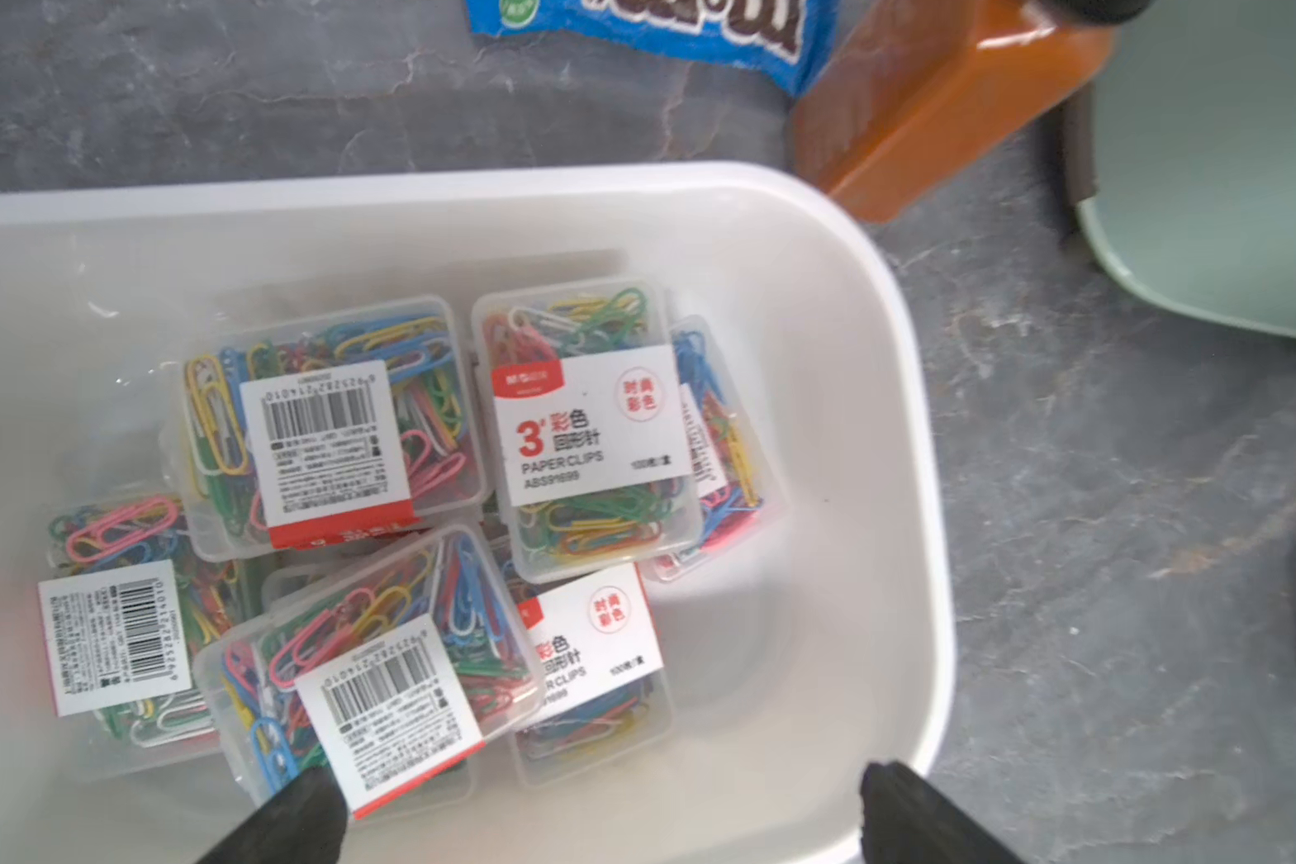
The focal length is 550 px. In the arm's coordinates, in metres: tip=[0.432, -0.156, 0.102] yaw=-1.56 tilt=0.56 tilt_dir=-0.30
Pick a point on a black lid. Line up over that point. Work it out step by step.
Black lid: at (1115, 7)
Where the gripper would land: (557, 676)
Offset right in the picture ≈ 0.115 m
Offset up in the picture ≈ 0.146 m
Picture right, in the arm's axes = (cos(yaw), sin(yaw)) = (cos(-1.56), sin(-1.56)) = (0.011, -1.000)
Picture up, in the arm's axes = (-sin(yaw), cos(yaw)) = (1.000, 0.011)
Move = offset right × picture right + offset up × picture up = 0.115 × (0.011, -1.000) + 0.146 × (1.000, 0.011) = (0.147, -0.113) m
New position = tip + move = (0.432, -0.156) + (0.147, -0.113) = (0.579, -0.269) m
Length of the move = √(0.147² + (-0.113)²) = 0.185 m
Lined up before moving (within 0.02 m)? 0.185 ≥ 0.02, so no
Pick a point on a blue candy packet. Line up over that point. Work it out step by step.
Blue candy packet: at (747, 21)
Where the gripper would land: (557, 676)
Offset right in the picture ≈ 0.066 m
Offset up in the picture ≈ 0.201 m
Picture right, in the arm's axes = (cos(yaw), sin(yaw)) = (cos(-1.56), sin(-1.56)) = (0.011, -1.000)
Picture up, in the arm's axes = (-sin(yaw), cos(yaw)) = (1.000, 0.011)
Move = offset right × picture right + offset up × picture up = 0.066 × (0.011, -1.000) + 0.201 × (1.000, 0.011) = (0.202, -0.064) m
New position = tip + move = (0.432, -0.156) + (0.202, -0.064) = (0.634, -0.220) m
Length of the move = √(0.202² + (-0.064)²) = 0.212 m
Lined up before moving (within 0.02 m)? 0.212 ≥ 0.02, so no
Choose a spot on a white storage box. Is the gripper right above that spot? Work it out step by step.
White storage box: at (3, 316)
Where the gripper would land: (557, 676)
Offset right in the picture ≈ -0.124 m
Offset up in the picture ≈ 0.085 m
Picture right, in the arm's axes = (cos(yaw), sin(yaw)) = (cos(-1.56), sin(-1.56)) = (0.011, -1.000)
Picture up, in the arm's axes = (-sin(yaw), cos(yaw)) = (1.000, 0.011)
Move = offset right × picture right + offset up × picture up = -0.124 × (0.011, -1.000) + 0.085 × (1.000, 0.011) = (0.084, 0.125) m
New position = tip + move = (0.432, -0.156) + (0.084, 0.125) = (0.516, -0.031) m
Length of the move = √(0.084² + 0.125²) = 0.151 m
Lined up (within 0.02 m)? 0.151 ≥ 0.02, so no
